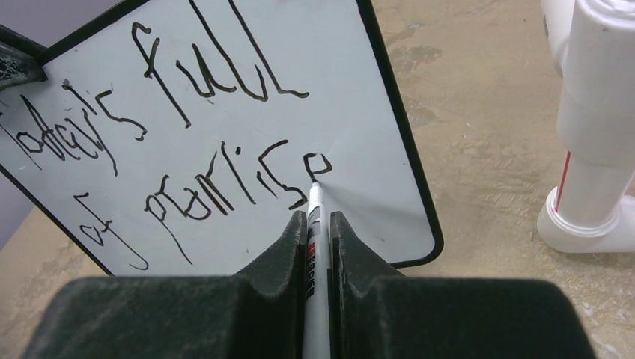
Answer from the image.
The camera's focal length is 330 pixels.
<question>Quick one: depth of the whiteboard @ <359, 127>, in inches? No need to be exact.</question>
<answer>7 in</answer>
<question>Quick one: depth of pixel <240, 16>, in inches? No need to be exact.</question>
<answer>6 in</answer>
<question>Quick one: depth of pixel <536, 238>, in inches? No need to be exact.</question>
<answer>9 in</answer>
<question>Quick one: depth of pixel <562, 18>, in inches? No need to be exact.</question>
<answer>4 in</answer>
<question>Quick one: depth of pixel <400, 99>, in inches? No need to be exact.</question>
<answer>7 in</answer>
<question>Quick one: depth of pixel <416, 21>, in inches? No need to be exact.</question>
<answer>15 in</answer>
